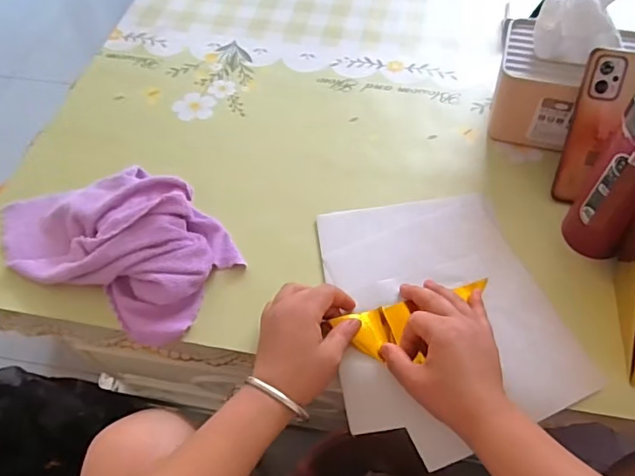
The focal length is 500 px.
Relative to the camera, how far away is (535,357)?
1.509 ft

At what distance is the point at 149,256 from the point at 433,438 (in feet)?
1.083

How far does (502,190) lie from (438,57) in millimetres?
251

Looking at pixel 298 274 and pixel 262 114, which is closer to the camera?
pixel 298 274

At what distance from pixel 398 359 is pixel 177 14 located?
66.9 cm

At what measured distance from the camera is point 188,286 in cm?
52.2

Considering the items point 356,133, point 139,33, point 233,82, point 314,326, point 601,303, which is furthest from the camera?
point 139,33

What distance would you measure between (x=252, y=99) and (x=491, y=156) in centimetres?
33.0

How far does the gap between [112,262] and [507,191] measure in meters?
0.442

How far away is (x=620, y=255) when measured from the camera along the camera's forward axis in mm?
486

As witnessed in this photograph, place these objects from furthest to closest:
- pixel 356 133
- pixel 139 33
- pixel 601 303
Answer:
1. pixel 139 33
2. pixel 356 133
3. pixel 601 303

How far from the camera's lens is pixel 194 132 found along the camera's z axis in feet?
2.242

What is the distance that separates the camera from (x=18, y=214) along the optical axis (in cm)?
63.2

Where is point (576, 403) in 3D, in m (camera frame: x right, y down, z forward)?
(0.237, 0.151, 0.433)

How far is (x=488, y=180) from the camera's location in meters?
0.589

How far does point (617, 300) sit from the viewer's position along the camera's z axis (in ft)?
1.590

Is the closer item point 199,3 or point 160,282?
point 160,282

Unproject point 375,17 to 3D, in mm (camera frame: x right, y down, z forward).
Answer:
(91, -339, 780)

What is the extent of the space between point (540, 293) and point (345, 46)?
0.464 metres

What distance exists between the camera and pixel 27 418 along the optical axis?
77.7cm

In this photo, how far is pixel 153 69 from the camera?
757 millimetres

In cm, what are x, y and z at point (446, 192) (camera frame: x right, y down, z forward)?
(15.3, -5.4, 58.5)

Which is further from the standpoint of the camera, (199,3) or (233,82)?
(199,3)
